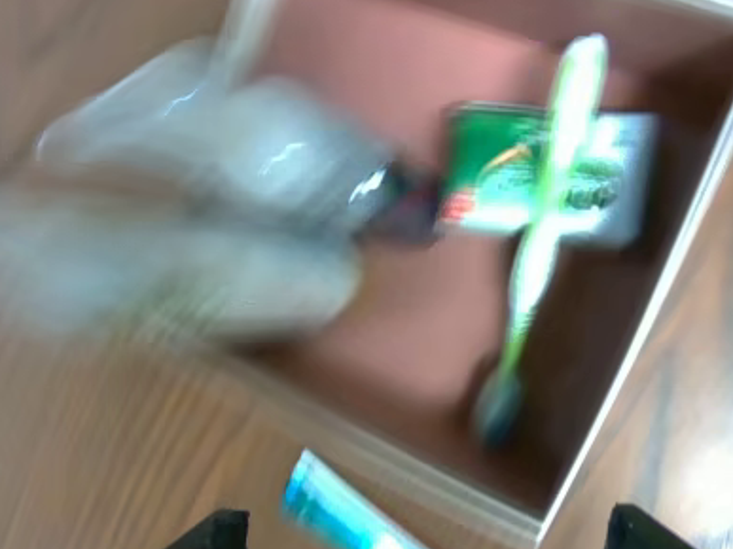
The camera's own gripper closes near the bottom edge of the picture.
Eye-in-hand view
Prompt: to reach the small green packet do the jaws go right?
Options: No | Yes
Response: Yes

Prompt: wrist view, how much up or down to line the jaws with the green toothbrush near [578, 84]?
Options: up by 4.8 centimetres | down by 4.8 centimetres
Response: up by 4.8 centimetres

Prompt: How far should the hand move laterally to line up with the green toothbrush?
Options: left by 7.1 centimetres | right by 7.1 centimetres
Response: right by 7.1 centimetres

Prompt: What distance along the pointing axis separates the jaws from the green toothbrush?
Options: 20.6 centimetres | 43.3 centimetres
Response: 20.6 centimetres

